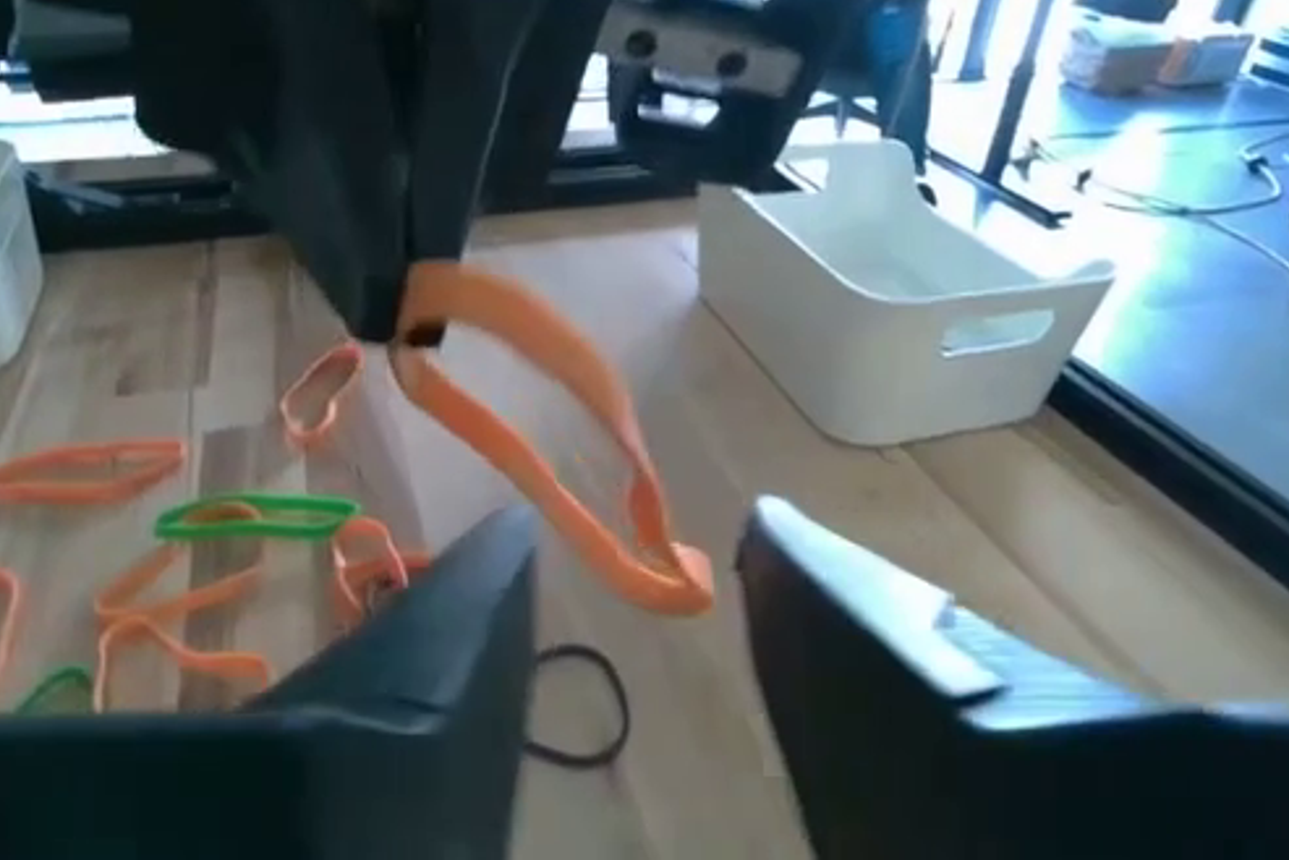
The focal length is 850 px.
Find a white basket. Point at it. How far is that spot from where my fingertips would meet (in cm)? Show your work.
Where the fingertips would meet: at (653, 536), depth ≈ 10.9 cm
White basket: at (900, 325), depth ≈ 34.8 cm
Ahead = object depth - fingertip depth = 34.8 - 10.9 = 23.9 cm
Right of the fingertips ≈ 12.5 cm
Down from the fingertips ≈ -4.6 cm
Distance = √(ahead² + right² + down²) = √(23.9² + 12.5² + (-4.6)²) = 27.4 cm
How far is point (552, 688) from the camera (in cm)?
28.0
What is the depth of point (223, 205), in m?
0.561
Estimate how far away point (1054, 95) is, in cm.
396.6
